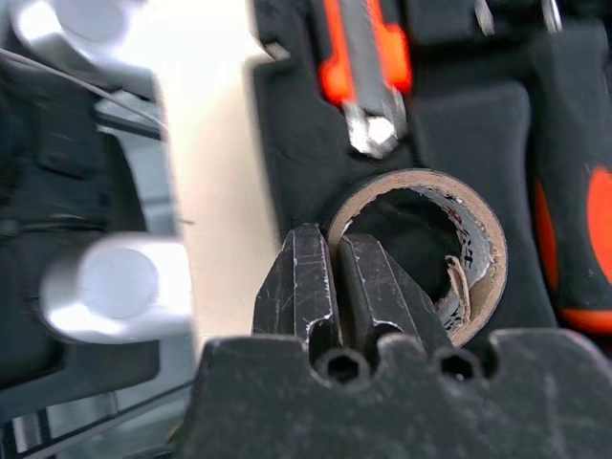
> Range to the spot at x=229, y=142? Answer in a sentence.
Measured from the camera, the spot at x=229, y=142 is 0.155 metres away.
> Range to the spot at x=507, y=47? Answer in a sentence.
Measured from the camera, the spot at x=507, y=47 is 0.123 metres away.
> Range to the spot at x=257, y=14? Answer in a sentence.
Measured from the camera, the spot at x=257, y=14 is 0.127 metres away.
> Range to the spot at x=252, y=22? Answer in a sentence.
Measured from the camera, the spot at x=252, y=22 is 0.127 metres away.
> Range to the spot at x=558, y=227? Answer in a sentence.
Measured from the camera, the spot at x=558, y=227 is 0.111 metres away.
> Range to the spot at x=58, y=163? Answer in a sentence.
Measured from the camera, the spot at x=58, y=163 is 0.301 metres away.
